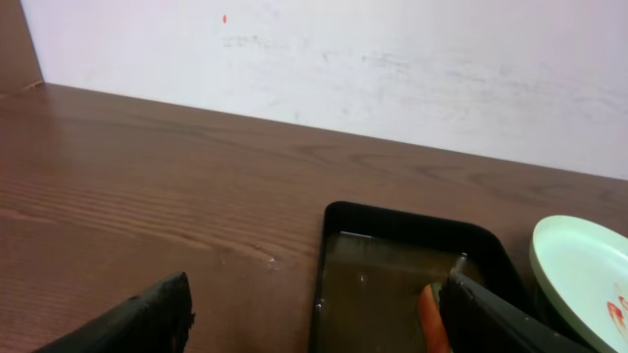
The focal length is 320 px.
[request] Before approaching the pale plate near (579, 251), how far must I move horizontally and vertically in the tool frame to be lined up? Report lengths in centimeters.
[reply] The gripper should go 29.5 cm right and 15.9 cm down.
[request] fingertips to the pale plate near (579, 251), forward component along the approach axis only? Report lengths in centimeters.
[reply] Roughly 21.1 cm ahead of the tips.
